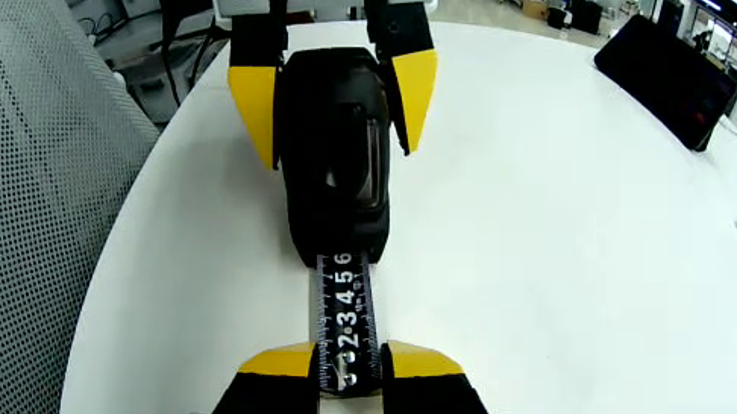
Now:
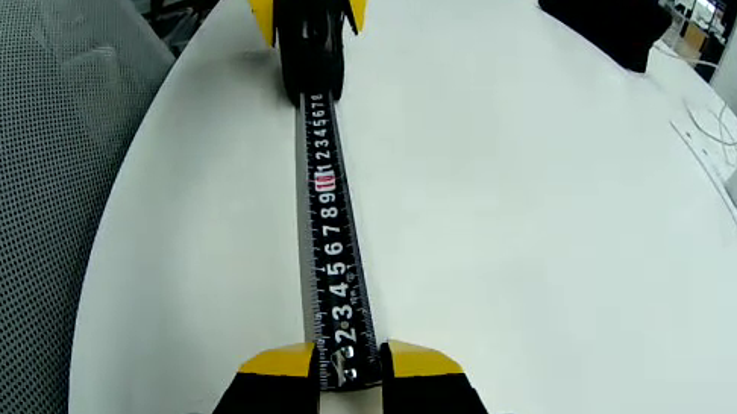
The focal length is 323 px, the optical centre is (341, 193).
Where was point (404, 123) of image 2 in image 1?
[464, 302]
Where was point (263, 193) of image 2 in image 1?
out of view
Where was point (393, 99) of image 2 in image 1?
[449, 251]
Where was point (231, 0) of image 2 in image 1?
hidden
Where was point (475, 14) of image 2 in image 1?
[533, 81]
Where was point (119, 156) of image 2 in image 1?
[81, 279]
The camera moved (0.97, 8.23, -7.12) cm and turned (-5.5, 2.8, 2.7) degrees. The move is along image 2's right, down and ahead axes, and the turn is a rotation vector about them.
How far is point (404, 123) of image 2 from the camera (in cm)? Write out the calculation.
Same point in image 1: (464, 302)
Lens distortion: too large to triangulate
Estimated depth: about 21.4 cm
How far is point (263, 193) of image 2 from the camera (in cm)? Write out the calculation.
Same point in image 1: out of view, so can't triangulate
Estimated depth: about 17.9 cm
